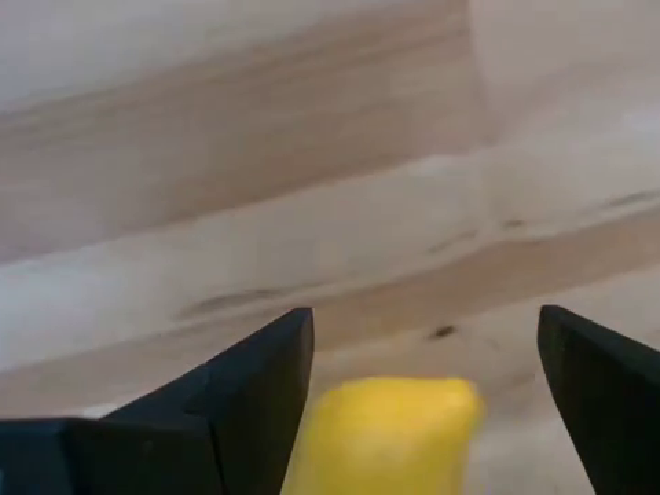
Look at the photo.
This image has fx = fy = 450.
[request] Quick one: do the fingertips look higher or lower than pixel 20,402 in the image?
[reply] Higher
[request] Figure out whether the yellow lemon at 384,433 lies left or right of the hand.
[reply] Left
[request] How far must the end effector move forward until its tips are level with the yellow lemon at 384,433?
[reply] 0.7 centimetres
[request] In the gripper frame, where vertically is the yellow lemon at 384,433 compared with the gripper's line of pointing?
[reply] 4.0 centimetres down
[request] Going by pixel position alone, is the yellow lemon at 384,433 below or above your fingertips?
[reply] Below
